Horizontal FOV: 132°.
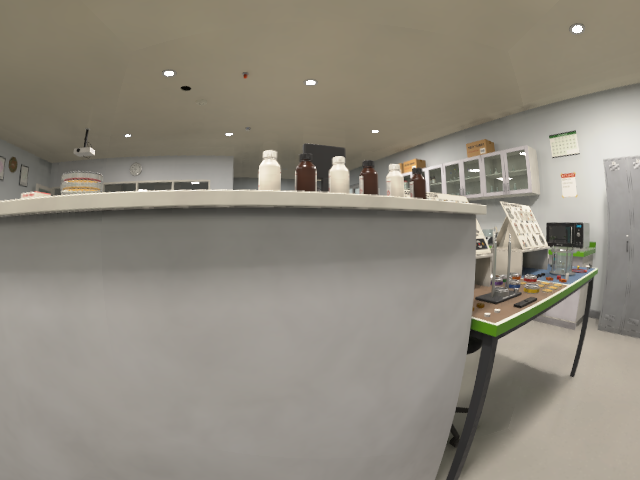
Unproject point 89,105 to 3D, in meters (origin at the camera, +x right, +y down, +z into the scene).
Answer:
(-3.005, -1.753, 2.442)

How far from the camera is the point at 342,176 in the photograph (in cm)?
56.2

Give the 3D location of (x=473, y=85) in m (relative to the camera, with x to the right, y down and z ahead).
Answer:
(1.798, -1.810, 2.567)

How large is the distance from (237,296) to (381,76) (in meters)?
3.020

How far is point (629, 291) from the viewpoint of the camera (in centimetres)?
147.8

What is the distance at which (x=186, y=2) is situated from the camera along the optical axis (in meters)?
1.336

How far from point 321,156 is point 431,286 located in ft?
1.891

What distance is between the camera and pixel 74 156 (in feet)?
13.601

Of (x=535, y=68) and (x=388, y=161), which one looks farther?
(x=388, y=161)

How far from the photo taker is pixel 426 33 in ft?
5.920

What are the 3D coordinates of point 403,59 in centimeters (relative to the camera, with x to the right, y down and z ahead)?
(82.7, -178.8, 227.1)

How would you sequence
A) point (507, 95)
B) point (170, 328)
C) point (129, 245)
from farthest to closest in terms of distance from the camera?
point (507, 95) → point (170, 328) → point (129, 245)

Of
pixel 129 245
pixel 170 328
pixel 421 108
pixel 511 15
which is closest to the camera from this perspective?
pixel 129 245

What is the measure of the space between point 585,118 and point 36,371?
4548 mm

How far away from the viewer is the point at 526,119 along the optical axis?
290.5 cm

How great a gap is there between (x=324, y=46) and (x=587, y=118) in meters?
3.246

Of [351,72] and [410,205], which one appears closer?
[410,205]

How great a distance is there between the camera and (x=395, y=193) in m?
0.620

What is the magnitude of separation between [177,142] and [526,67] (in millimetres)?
5504

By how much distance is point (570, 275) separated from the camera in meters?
1.100

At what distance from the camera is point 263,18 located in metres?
1.682

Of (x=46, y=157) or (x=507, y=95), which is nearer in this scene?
(x=507, y=95)

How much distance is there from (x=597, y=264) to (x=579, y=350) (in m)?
1.774
